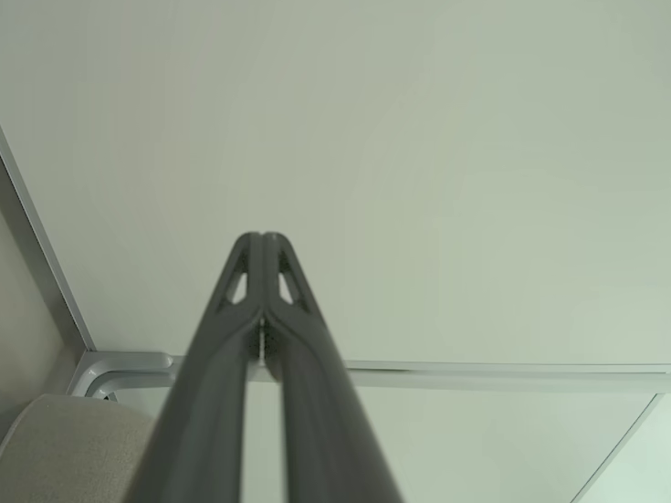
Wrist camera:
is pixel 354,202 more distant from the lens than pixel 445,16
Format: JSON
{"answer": true}
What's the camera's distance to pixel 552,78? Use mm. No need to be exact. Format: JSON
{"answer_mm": 548}
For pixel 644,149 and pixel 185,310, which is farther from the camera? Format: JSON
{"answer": "pixel 185,310"}
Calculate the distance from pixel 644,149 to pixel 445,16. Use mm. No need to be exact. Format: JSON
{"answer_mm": 308}
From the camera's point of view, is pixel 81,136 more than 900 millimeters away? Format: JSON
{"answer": false}
